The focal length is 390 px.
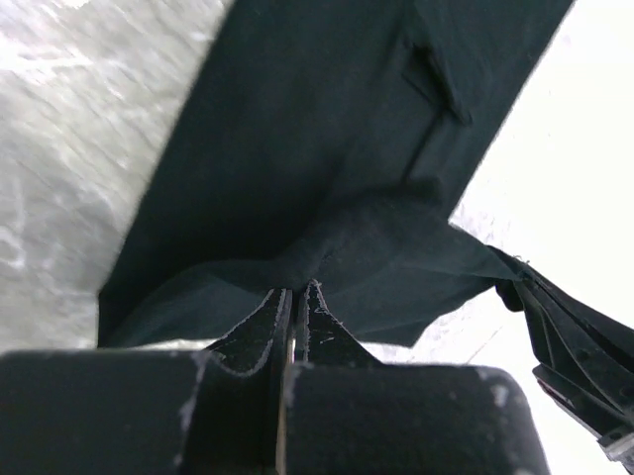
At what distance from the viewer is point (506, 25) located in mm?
324

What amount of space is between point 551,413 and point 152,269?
910 millimetres

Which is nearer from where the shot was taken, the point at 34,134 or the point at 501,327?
the point at 34,134

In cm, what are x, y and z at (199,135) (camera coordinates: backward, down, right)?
(-21.4, -5.8, -6.4)

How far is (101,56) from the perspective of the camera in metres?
0.172

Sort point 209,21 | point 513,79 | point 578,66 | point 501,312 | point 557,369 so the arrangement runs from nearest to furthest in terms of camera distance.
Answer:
1. point 209,21
2. point 557,369
3. point 513,79
4. point 578,66
5. point 501,312

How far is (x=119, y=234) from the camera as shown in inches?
8.35

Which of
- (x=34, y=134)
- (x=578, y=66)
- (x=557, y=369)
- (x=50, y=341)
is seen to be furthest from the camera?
(x=578, y=66)

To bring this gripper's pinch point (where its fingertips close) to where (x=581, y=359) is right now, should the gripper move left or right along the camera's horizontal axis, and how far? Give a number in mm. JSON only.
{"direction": "right", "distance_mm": 175}

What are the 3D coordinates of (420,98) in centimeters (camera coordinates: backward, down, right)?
(-30.4, -11.1, 8.3)

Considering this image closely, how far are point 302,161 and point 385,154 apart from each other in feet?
0.264

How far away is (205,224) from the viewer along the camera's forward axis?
0.793 ft

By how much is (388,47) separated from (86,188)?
206 millimetres

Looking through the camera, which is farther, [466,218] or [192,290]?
[466,218]

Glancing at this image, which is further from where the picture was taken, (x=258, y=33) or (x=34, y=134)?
(x=258, y=33)

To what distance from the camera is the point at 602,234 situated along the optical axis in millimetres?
627

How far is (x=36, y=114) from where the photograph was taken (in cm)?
16.7

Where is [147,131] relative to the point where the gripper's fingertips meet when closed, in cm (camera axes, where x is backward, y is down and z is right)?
(-4.8, -7.4, -8.0)

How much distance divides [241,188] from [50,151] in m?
0.102

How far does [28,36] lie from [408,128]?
0.246 meters

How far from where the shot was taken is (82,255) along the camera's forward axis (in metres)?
0.205

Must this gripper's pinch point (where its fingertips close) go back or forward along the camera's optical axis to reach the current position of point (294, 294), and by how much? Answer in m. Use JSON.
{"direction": "back", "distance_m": 0.026}

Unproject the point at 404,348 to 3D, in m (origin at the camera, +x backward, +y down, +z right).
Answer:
(-0.503, 0.142, 0.116)

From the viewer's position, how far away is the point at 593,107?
20.26 inches

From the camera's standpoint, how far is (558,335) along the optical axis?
275 mm

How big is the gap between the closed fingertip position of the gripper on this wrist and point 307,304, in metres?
0.037

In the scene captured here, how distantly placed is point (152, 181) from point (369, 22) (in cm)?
16.6
